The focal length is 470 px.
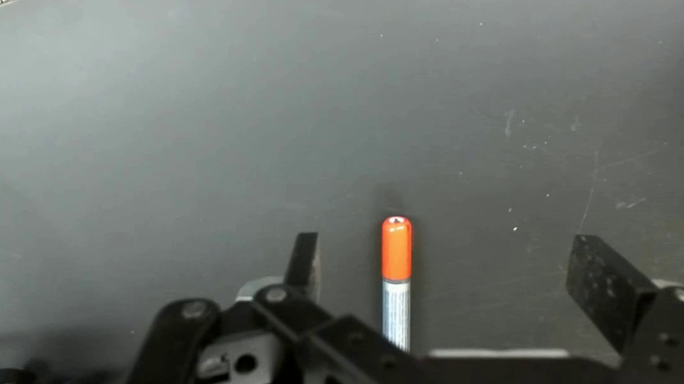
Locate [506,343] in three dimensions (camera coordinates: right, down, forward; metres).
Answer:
(0.114, 0.105, 0.318)

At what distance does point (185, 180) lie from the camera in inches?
11.55

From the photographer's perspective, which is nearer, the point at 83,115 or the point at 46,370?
the point at 83,115

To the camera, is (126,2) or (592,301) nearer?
(592,301)

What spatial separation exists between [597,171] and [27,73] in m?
0.34

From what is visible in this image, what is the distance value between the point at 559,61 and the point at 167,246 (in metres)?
0.27

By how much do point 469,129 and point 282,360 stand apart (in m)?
0.20

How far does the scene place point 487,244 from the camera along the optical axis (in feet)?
0.97

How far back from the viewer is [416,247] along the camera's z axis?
0.30m

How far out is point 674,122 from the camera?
26.7cm

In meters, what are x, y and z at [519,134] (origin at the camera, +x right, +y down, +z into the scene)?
(0.106, -0.034, 0.274)

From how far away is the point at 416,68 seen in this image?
0.875ft

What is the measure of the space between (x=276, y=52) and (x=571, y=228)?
0.690 ft

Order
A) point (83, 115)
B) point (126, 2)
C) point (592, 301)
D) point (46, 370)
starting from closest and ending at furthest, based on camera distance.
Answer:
point (592, 301), point (126, 2), point (83, 115), point (46, 370)

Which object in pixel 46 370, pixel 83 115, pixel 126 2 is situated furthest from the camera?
pixel 46 370

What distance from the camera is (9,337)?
1.100 ft

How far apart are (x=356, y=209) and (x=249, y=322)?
18.4cm

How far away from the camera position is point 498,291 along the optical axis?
0.31 m

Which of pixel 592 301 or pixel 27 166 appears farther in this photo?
pixel 27 166

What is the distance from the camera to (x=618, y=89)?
0.866 ft

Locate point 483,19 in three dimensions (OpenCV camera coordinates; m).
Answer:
(0.079, -0.096, 0.257)

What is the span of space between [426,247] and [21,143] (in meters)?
0.26

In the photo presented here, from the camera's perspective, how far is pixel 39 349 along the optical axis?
1.104 ft
